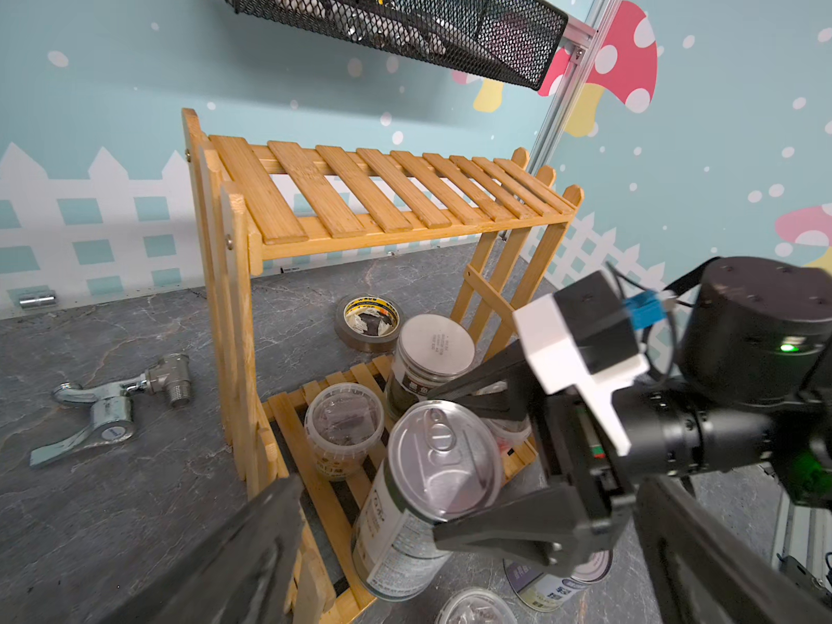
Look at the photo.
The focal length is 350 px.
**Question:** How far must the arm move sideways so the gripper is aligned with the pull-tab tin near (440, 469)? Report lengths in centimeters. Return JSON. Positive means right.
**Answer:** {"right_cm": -1.4}

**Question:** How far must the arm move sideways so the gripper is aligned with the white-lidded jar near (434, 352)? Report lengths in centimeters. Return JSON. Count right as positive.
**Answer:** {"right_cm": -3.1}

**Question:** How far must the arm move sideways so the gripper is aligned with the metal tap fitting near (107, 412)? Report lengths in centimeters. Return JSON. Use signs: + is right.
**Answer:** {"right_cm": -31.7}

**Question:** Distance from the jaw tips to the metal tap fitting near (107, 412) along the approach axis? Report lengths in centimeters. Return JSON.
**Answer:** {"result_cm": 17.2}

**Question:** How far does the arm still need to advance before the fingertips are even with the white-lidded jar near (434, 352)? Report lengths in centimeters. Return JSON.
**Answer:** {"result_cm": 24.1}

